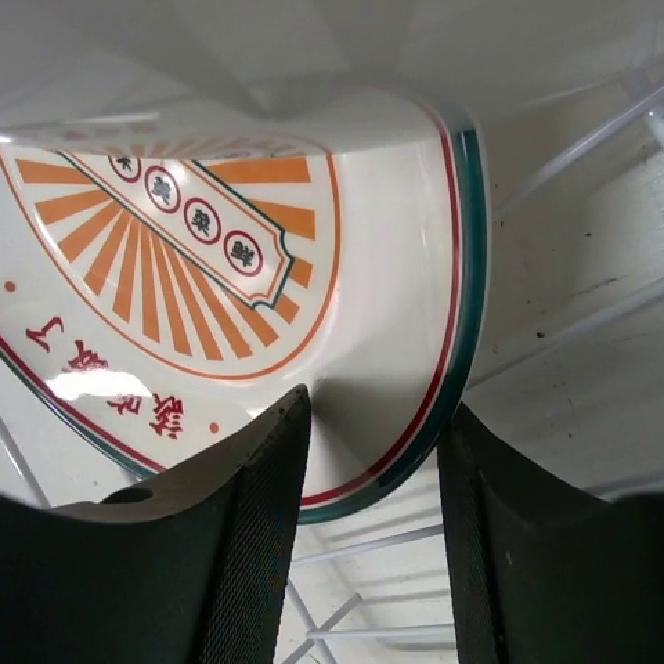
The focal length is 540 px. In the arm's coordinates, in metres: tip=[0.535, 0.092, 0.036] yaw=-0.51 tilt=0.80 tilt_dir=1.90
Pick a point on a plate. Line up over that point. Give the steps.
Plate: at (157, 293)
Spot straight below the gripper: (373, 400)
Error right in the picture ≈ -0.073 m
Error up in the picture ≈ 0.021 m
Picture right, in the arm's axes = (cos(yaw), sin(yaw)) = (cos(-0.51), sin(-0.51)) = (0.873, -0.488)
Picture up, in the arm's axes = (-sin(yaw), cos(yaw)) = (0.488, 0.873)
Move = error right · picture right + error up · picture up = -0.073 · (0.873, -0.488) + 0.021 · (0.488, 0.873) = (-0.053, 0.054) m
Goal = tip + move = (0.535, 0.092) + (-0.053, 0.054) = (0.482, 0.146) m
Length of the move = √((-0.053)² + 0.054²) = 0.076 m
Lined up to begin with (within 0.02 m)? 0.076 ≥ 0.02, so no
